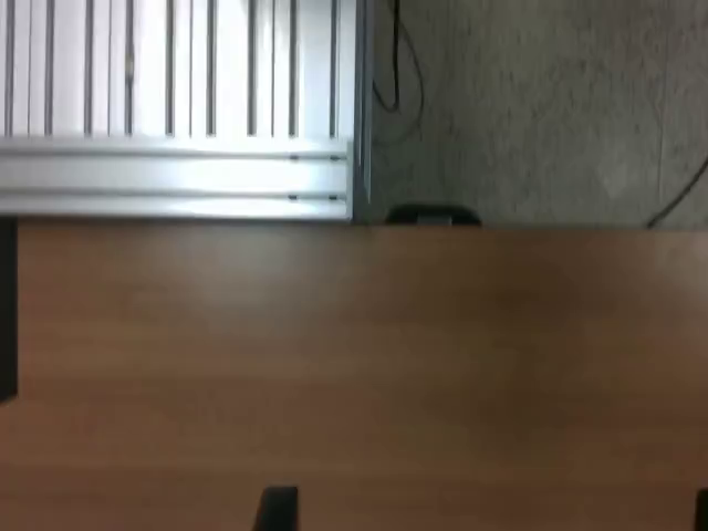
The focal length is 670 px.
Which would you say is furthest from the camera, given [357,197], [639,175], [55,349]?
[639,175]

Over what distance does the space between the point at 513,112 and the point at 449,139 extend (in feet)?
0.41

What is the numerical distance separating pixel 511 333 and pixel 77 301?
0.35 meters

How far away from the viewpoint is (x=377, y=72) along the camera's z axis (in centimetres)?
124.7

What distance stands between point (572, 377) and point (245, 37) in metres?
0.36

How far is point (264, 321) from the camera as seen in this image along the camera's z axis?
553 millimetres

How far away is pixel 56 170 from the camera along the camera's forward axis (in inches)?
19.65

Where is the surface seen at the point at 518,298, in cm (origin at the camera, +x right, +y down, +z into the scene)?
(13.3, 2.5, 54.4)

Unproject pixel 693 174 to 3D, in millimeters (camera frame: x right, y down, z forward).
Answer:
(613, -168, 1231)

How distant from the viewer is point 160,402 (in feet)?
1.83

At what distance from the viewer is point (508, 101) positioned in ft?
4.09

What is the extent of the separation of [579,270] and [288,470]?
285mm

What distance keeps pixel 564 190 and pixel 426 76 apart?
32.9 centimetres

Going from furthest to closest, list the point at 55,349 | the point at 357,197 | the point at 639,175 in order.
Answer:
the point at 639,175 > the point at 55,349 > the point at 357,197

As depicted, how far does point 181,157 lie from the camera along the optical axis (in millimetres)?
495

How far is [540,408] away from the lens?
0.55m

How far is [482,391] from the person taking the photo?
54.6 centimetres

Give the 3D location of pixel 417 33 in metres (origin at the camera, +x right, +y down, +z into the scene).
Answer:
(0.119, -0.431, 1.252)

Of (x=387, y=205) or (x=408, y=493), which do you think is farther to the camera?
(x=387, y=205)

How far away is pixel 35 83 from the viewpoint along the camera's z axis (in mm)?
504

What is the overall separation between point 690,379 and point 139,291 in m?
0.45

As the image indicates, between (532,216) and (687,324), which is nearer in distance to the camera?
(687,324)

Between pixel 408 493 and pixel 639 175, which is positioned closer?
pixel 408 493
